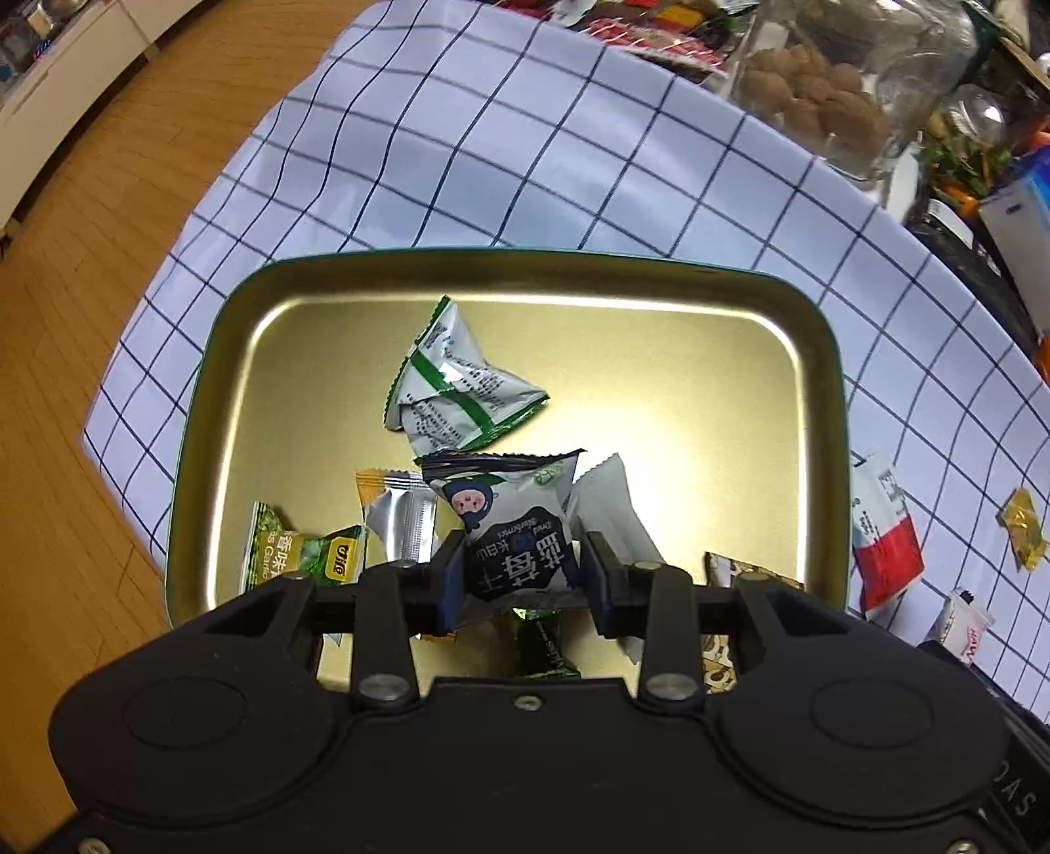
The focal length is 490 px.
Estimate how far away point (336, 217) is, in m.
0.253
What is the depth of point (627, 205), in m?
0.224
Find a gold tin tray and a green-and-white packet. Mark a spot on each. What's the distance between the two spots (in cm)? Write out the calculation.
Gold tin tray: pixel (709, 375), depth ~ 22.3 cm
Green-and-white packet: pixel (450, 401), depth ~ 20.2 cm
Offset in the image plane ~ 12.0 cm
Depth offset = 22.3 - 20.2 = 2.1 cm
Distance = sqrt(offset in the image plane**2 + depth offset**2) = sqrt(12.0**2 + 2.1**2) = 12.2 cm
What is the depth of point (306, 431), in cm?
22.6
